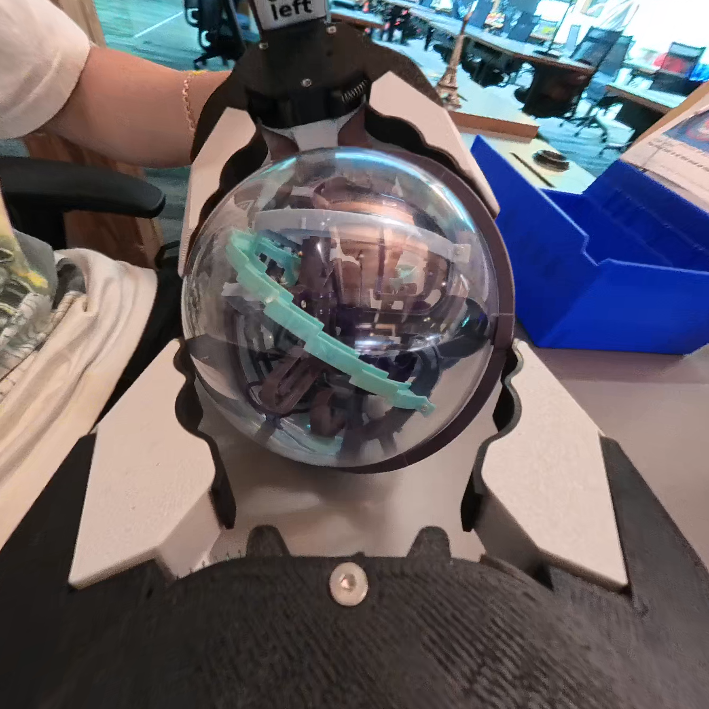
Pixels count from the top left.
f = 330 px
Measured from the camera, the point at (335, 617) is 1.8 inches away.
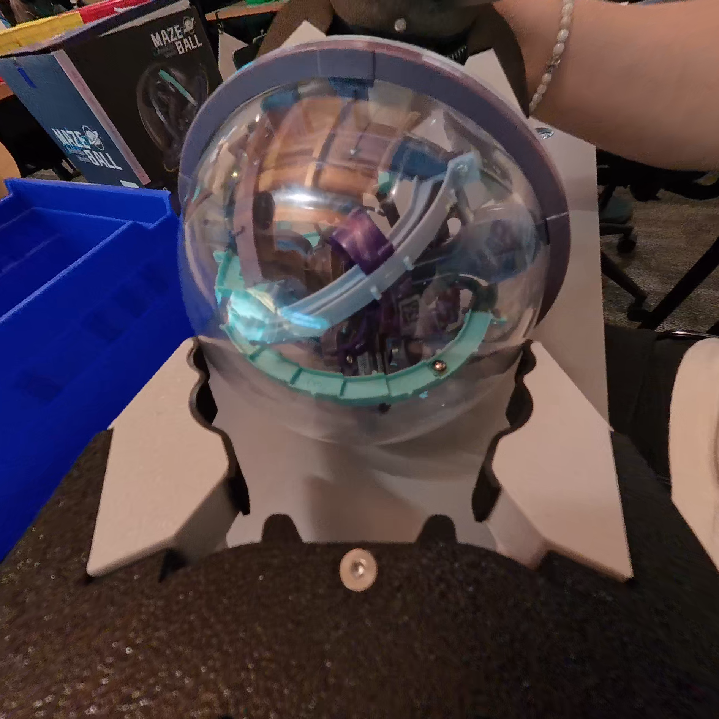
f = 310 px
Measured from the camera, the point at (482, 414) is 7.6 inches away.
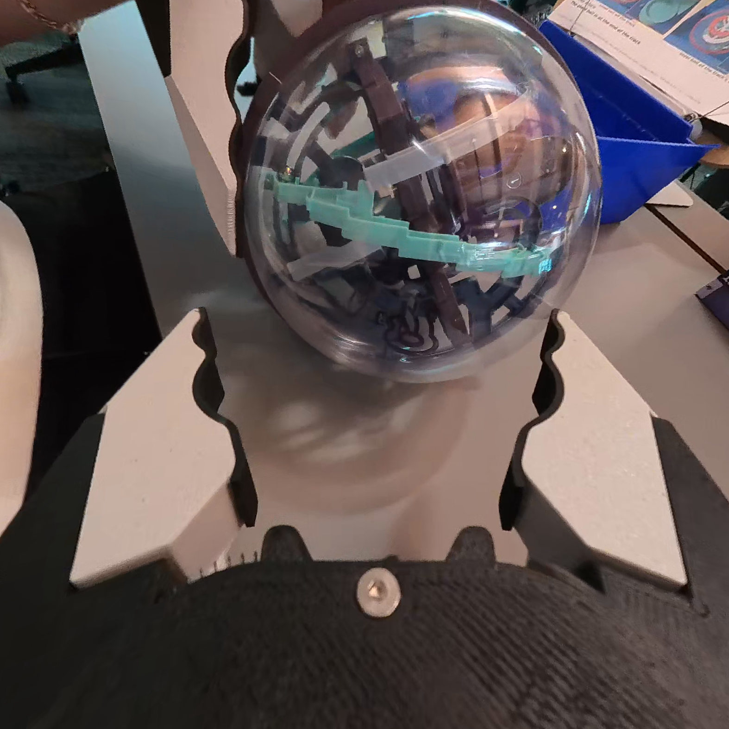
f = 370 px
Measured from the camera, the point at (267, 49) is 6.8 inches away.
